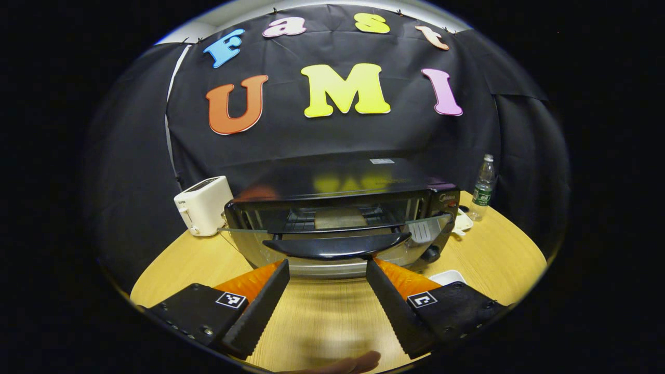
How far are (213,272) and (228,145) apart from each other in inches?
21.08

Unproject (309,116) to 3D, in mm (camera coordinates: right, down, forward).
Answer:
(-78, -308, 550)

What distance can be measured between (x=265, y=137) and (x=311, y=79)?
31.8 centimetres

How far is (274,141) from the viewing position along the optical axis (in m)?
0.57

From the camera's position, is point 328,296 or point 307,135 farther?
point 307,135

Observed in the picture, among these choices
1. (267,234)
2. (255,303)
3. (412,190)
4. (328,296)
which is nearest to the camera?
(255,303)

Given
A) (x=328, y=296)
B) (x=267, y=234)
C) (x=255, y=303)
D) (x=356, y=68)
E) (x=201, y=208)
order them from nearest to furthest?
1. (x=255, y=303)
2. (x=267, y=234)
3. (x=328, y=296)
4. (x=201, y=208)
5. (x=356, y=68)

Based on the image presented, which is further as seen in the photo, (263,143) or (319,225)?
(263,143)

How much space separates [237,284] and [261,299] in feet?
0.09

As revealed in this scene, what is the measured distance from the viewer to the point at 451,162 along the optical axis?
0.59 metres

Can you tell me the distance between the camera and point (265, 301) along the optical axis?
0.249 ft

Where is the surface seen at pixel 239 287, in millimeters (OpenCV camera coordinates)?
(-61, 74, 81)

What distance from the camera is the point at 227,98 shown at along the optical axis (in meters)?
0.49

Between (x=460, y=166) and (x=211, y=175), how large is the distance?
1125 millimetres

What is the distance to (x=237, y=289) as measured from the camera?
3.06 inches

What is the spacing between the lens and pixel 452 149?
0.56 metres

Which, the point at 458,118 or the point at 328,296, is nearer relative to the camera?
the point at 328,296

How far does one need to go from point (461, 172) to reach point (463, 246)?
520 mm

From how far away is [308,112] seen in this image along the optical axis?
0.55 metres

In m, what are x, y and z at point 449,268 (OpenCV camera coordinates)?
(0.233, 0.174, 0.227)

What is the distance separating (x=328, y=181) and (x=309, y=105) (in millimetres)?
466

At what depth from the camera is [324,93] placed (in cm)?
52.7

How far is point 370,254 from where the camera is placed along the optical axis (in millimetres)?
119
